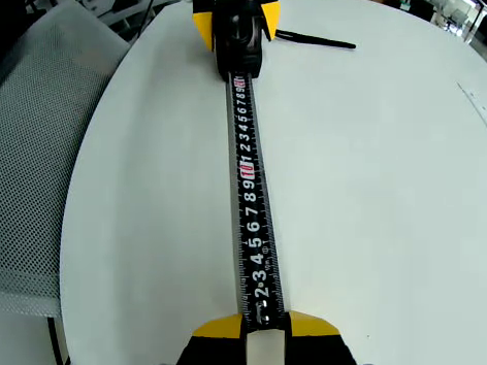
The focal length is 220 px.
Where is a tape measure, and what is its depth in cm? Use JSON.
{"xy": [262, 308], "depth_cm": 11.4}
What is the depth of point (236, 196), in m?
0.142
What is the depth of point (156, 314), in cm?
12.3
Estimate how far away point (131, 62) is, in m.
0.223
